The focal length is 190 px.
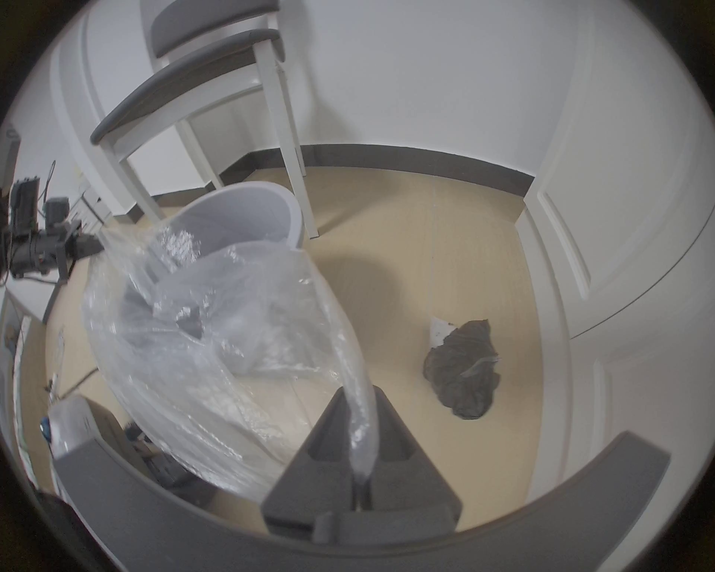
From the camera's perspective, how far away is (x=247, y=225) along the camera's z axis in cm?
24.1

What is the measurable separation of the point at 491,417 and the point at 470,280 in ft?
0.89

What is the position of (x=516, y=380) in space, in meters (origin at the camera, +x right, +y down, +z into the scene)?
(0.291, 0.171, 0.270)

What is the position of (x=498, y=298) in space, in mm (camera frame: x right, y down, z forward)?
(299, 25, 357)

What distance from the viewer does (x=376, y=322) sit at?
35.1 centimetres

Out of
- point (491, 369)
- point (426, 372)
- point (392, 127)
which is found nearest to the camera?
point (491, 369)

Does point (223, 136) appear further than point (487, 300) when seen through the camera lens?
Yes

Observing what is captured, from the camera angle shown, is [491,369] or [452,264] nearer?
[491,369]

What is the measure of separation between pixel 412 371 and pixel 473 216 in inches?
18.43

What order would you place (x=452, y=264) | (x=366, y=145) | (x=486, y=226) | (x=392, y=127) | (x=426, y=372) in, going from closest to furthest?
(x=426, y=372)
(x=452, y=264)
(x=486, y=226)
(x=392, y=127)
(x=366, y=145)

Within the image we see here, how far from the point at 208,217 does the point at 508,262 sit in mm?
613

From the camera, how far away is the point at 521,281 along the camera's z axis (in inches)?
14.73

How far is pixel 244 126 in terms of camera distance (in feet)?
1.93

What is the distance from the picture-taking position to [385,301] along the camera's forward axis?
37.2 cm

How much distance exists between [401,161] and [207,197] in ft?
2.10

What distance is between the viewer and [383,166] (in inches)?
25.60

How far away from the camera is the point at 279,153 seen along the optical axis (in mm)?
682

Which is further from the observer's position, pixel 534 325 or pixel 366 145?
pixel 366 145

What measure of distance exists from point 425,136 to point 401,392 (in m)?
0.72

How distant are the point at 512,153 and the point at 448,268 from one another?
0.51 m

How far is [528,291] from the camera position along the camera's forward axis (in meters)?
0.36

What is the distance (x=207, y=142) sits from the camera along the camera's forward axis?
1.581ft

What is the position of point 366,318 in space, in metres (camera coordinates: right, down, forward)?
(0.016, 0.058, 0.356)
